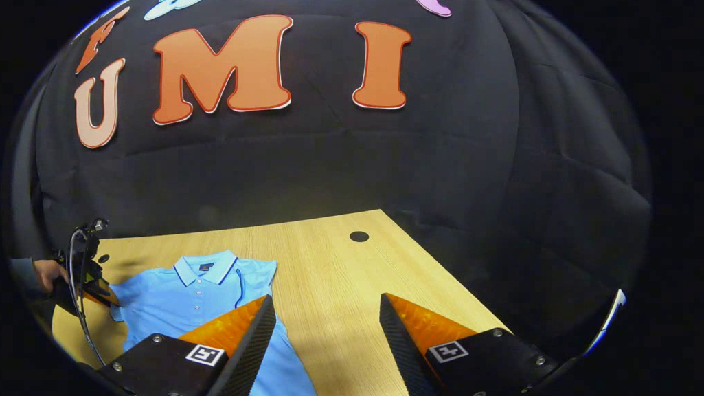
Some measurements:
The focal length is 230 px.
**I need to know which of the shirt near (183, 301) and the point at (392, 75) is farther from the camera.**
point at (392, 75)

**What distance is the point at (447, 201) from the camera at in inches? Round it. Number only.**
27

**If I'm looking through this camera, how far away is the point at (465, 298) in inches? Round it. Number only.**
14

**Using depth, how far is the shirt near (183, 301) from the point at (298, 199) in inches? Round it. Number only.**
16

**The point at (217, 152) and the point at (426, 214): how much farther off is the second one in inches? Round it. Number only.**
11

**Which one is closer to the lens, the point at (288, 359) or the point at (298, 199), in this image?**
point at (288, 359)

